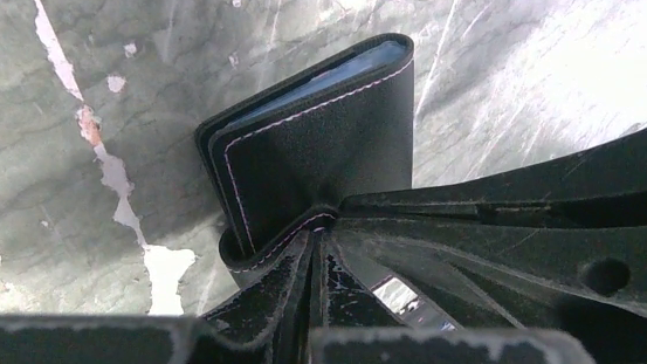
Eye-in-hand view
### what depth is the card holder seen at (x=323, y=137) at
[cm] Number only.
13.4

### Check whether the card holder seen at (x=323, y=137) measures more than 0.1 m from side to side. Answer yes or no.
No.

